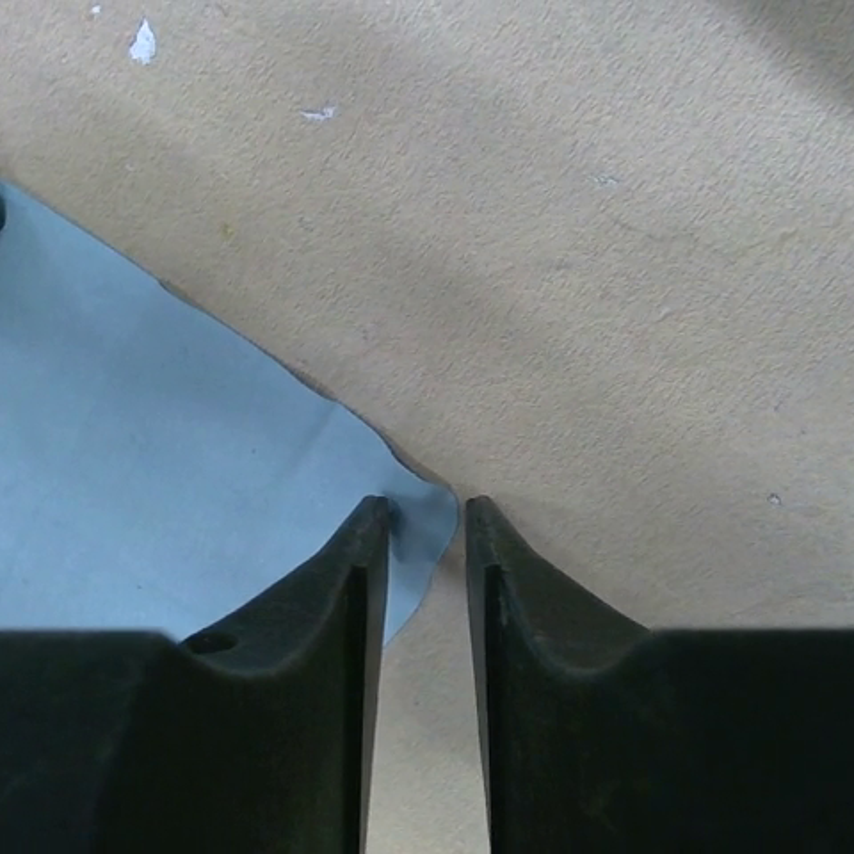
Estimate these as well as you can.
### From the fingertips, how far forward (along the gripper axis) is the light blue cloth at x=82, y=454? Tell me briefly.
About 0.8 inches along the axis.

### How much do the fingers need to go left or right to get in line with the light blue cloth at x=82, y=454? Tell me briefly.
Estimate: 3.2 inches left.

